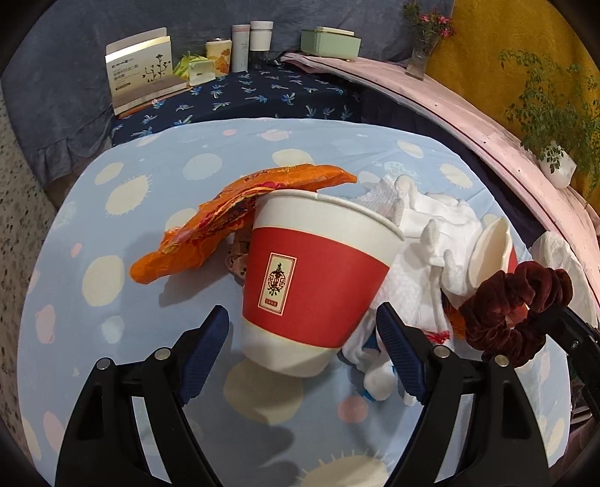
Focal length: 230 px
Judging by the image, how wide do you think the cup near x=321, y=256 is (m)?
0.067 metres
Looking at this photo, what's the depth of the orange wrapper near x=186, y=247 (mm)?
115 millimetres
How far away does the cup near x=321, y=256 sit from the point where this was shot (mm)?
103 millimetres
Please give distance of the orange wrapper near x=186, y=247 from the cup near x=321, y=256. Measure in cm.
7.3 centimetres
